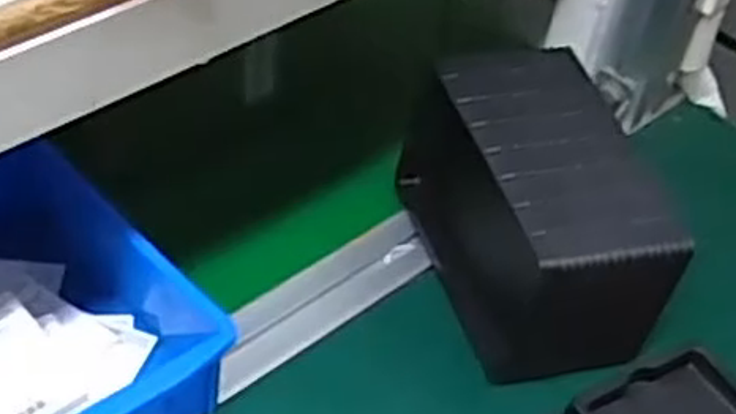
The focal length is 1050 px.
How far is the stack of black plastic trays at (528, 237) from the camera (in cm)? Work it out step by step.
Edges: (466, 56), (615, 365)
True size ≈ 18.9 cm
Size in the image = √((615 − 466)² + (365 − 56)²) = 343 px
Depth = focal length × true size / size in the image = 1050 × 18.9 / 343 = 57.9 cm
